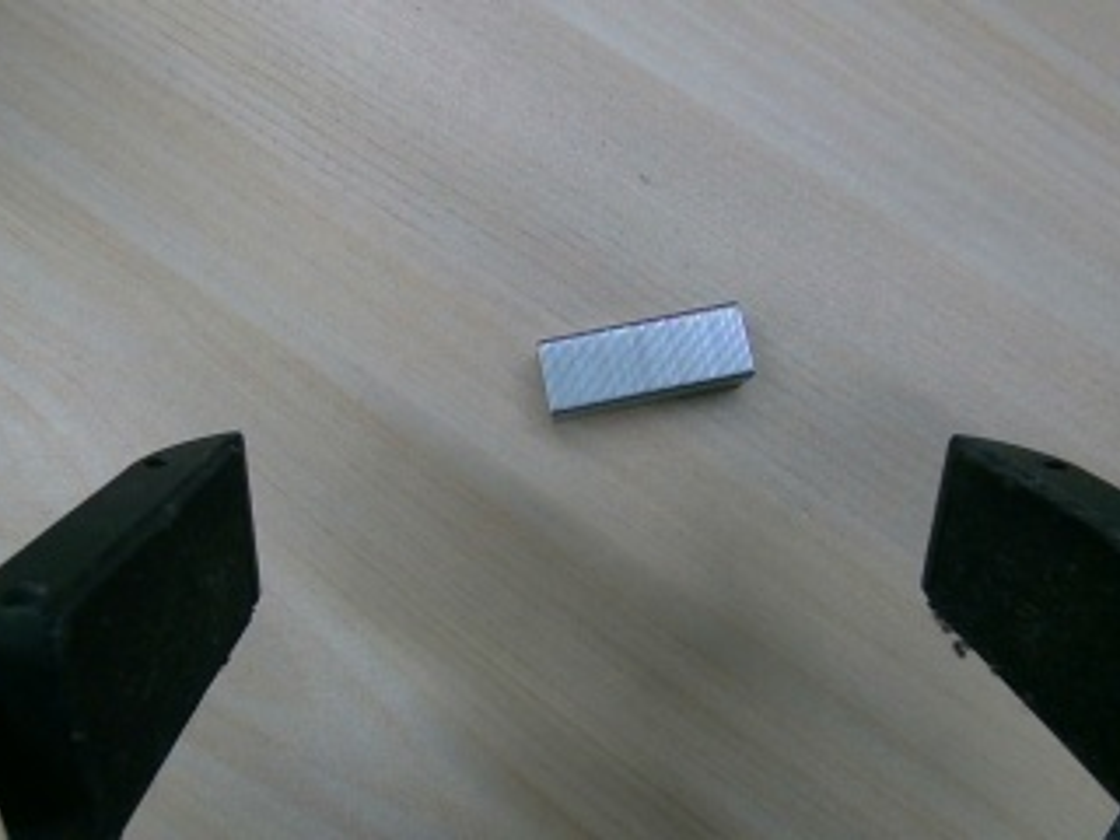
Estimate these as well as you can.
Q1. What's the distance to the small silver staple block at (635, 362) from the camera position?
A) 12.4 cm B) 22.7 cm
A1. A

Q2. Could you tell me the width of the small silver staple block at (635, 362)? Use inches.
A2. 0.5 in.

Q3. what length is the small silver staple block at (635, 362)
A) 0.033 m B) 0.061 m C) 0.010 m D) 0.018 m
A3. A

